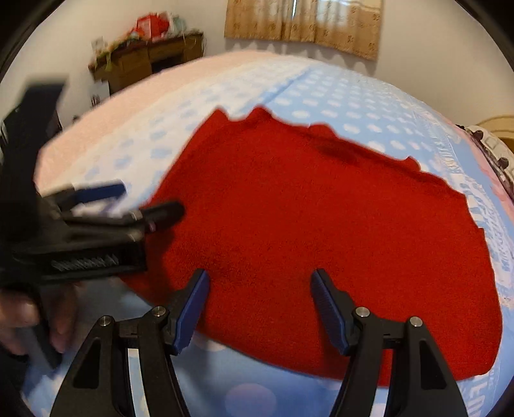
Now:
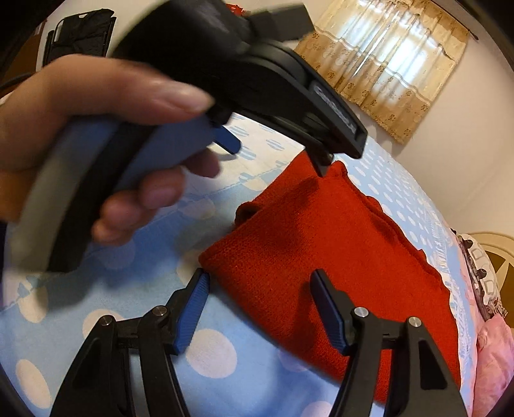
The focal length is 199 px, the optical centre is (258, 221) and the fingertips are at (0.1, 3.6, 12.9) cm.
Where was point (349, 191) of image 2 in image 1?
[280, 131]
